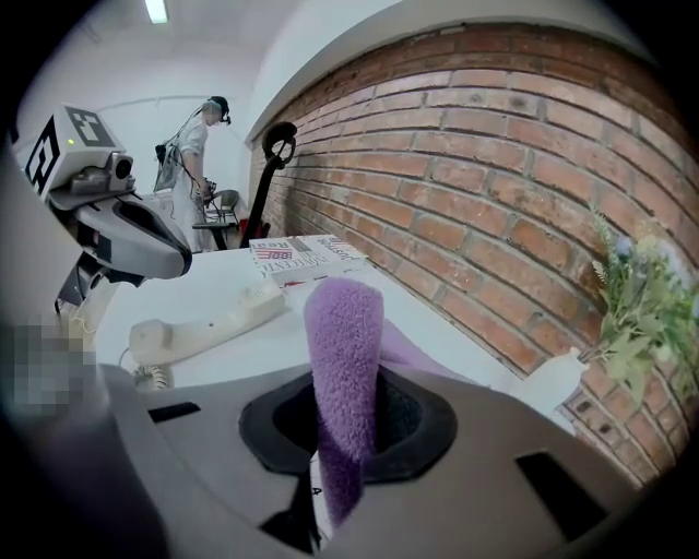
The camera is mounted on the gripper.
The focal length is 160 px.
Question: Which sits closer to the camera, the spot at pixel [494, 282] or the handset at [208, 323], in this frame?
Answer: That's the handset at [208, 323].

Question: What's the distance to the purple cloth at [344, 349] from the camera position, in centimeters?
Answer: Its depth is about 6.9 centimeters.

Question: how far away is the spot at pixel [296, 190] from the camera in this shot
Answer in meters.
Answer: Roughly 0.785 meters.

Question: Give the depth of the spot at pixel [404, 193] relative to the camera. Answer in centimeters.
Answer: The spot at pixel [404, 193] sits about 34.9 centimeters away.

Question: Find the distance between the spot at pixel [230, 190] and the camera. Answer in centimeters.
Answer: The depth is 210.1 centimeters.

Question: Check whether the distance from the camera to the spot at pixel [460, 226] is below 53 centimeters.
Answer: yes

